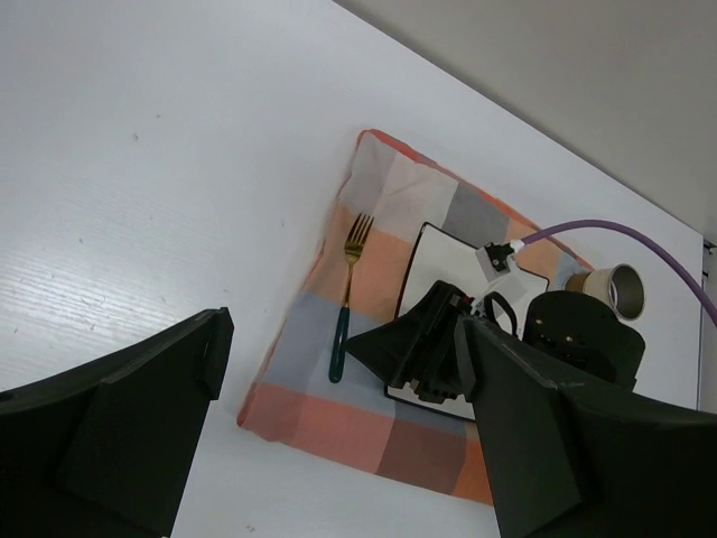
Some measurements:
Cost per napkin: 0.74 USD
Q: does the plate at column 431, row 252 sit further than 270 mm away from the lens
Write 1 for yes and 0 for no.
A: 1
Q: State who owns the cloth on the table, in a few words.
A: Can't tell from the photo.
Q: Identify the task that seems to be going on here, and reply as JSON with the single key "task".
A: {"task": "setting a table"}
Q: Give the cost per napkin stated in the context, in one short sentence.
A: The cost per napkin is 0.74 USD.
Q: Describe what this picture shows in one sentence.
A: A black gripper with a purple cable is over a white, black-rimmed square plate on a checked cloth, with a green-handled fork beside it and a brown, hollow cylindrical object nearby on a white table.
